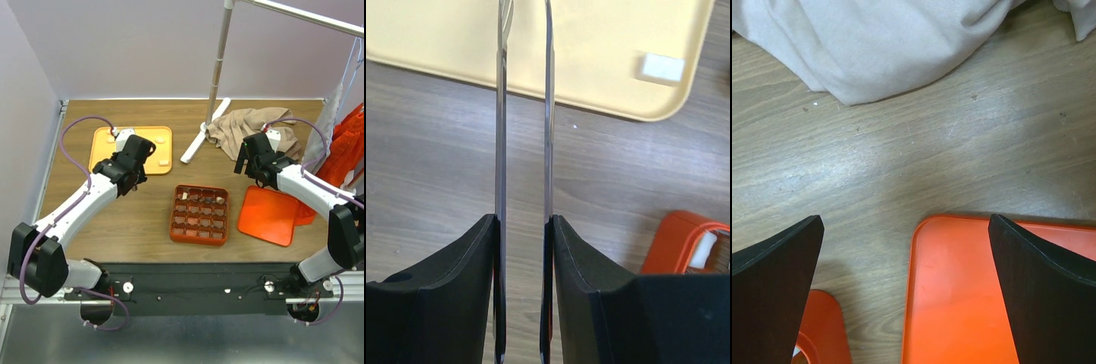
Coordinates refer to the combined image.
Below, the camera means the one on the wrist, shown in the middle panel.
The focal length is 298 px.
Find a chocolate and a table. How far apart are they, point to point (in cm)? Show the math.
Chocolate: at (662, 67), depth ≈ 25.0 cm
Table: at (405, 167), depth ≈ 27.6 cm
Difference across the image ≈ 24.3 cm
Depth difference = 27.6 - 25.0 = 2.6 cm
Total distance = √(difference across the image² + depth difference²) = √(24.3² + 2.6²) = 24.4 cm
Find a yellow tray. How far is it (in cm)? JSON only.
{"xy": [428, 38], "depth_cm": 26.0}
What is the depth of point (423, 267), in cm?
8.4
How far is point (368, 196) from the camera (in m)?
0.28
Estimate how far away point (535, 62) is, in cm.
26.3
